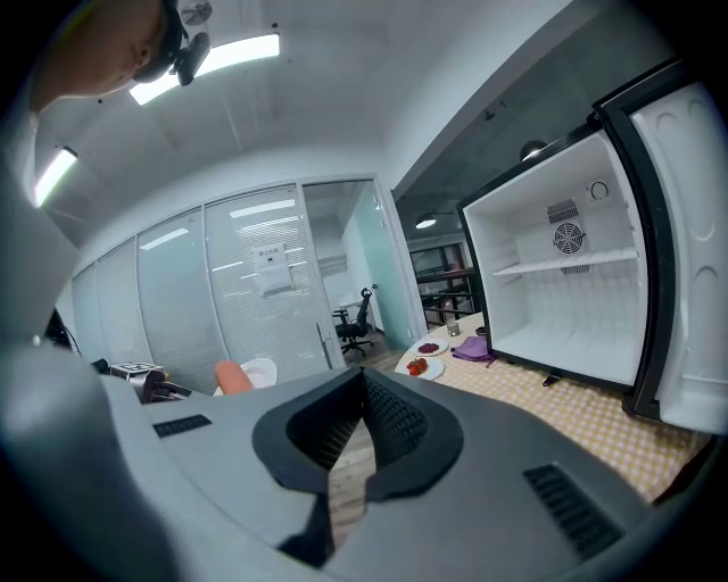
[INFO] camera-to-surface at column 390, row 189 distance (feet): 6
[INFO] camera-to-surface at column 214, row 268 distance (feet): 4
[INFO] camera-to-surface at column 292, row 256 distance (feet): 5
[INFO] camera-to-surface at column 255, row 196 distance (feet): 5
